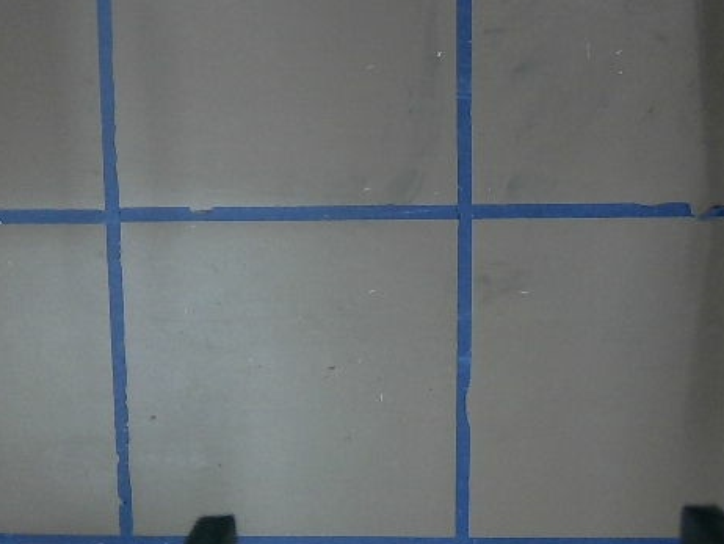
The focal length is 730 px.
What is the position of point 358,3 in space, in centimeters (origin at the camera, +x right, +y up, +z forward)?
(-0.2, 17.9, 48.4)

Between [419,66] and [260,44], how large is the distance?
108 millimetres

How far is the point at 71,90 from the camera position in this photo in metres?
0.51

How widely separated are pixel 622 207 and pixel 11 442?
0.46 m

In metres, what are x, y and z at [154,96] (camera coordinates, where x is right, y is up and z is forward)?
(-0.141, 0.120, 0.502)

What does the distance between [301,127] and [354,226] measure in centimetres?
7.6

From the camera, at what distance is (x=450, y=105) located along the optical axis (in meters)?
0.49

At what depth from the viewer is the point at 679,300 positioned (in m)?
0.49

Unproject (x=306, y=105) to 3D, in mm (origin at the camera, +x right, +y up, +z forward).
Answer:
(-38, 113, 495)

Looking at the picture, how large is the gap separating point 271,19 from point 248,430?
285 mm

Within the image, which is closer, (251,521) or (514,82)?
(514,82)

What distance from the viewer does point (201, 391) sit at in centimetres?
52.3

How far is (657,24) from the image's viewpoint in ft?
1.54

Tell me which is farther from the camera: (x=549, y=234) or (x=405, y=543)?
(x=405, y=543)

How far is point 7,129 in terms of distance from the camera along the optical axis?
513mm

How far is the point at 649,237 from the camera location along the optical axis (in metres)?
0.49

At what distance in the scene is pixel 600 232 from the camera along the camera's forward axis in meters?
0.49

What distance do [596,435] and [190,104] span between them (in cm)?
36.3

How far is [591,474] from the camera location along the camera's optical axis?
50.9cm

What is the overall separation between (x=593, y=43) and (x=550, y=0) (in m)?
0.04
